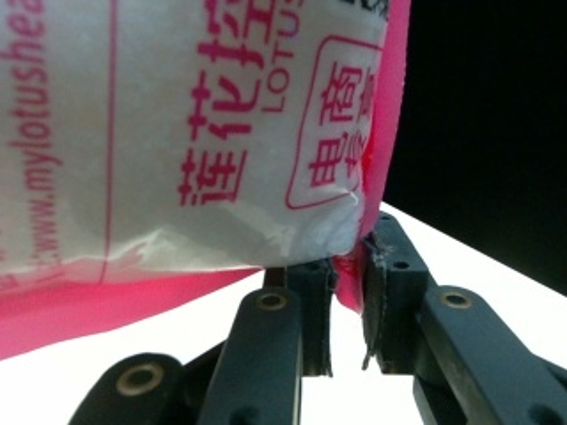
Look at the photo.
pixel x=85, y=378 distance to camera (mm): 163
pixel x=372, y=146 observed depth (mm): 79
pixel x=149, y=332 camera range (mm): 190
depth gap pixel x=7, y=406 vs pixel x=133, y=378 (mm): 91
distance from pixel x=372, y=146 to pixel x=149, y=332 (mm): 156
pixel x=438, y=245 distance from lens (mm): 321
